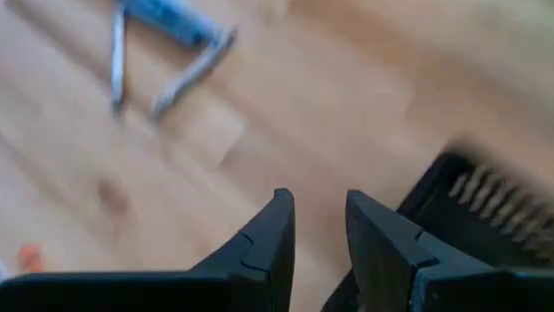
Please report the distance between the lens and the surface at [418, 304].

Roughly 57 mm from the viewpoint.

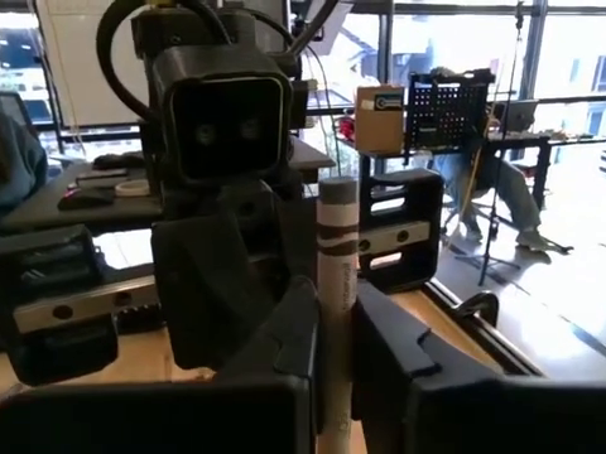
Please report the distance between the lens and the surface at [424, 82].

Roughly 2107 mm from the viewpoint.

